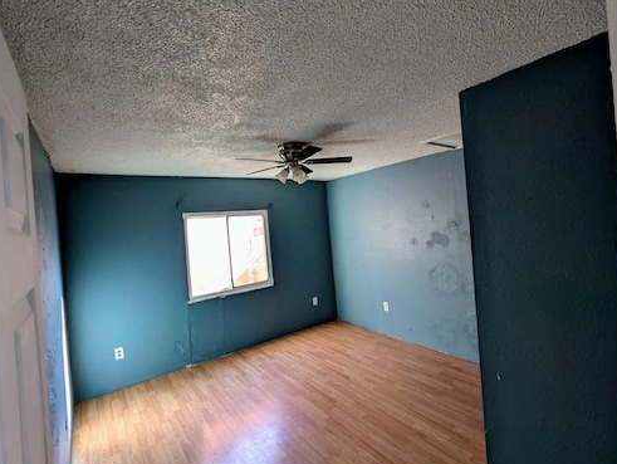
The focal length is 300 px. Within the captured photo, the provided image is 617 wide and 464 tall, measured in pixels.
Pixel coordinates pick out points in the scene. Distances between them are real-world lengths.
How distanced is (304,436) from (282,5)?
252 cm

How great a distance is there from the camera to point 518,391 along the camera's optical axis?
1523mm

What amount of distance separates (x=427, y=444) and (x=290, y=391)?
4.05 feet

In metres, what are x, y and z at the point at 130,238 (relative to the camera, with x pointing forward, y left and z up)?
(3.23, 1.87, -0.06)

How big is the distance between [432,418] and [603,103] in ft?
7.30

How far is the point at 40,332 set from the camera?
2.83 feet

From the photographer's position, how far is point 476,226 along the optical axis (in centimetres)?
162

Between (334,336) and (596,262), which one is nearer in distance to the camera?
(596,262)

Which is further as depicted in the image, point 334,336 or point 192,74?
point 334,336

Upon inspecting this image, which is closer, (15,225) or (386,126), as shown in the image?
(15,225)

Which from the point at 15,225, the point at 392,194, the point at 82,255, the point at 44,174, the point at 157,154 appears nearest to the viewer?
the point at 15,225

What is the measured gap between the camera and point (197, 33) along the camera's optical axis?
987mm

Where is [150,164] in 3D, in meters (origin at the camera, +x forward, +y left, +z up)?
(2.77, 1.44, 0.62)

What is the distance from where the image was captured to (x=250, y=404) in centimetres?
269

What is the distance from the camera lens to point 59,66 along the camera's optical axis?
112 cm

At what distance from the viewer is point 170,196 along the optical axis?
11.4ft

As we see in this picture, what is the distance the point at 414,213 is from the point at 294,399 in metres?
2.30

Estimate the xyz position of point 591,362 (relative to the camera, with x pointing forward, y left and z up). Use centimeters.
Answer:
(127, -119, -55)

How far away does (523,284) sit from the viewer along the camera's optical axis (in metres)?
1.45

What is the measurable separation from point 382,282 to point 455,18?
10.9 feet

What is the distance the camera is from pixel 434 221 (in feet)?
10.8

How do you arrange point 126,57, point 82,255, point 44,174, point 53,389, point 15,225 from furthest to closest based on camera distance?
point 82,255 > point 44,174 > point 53,389 > point 126,57 > point 15,225

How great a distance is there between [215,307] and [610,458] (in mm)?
3409
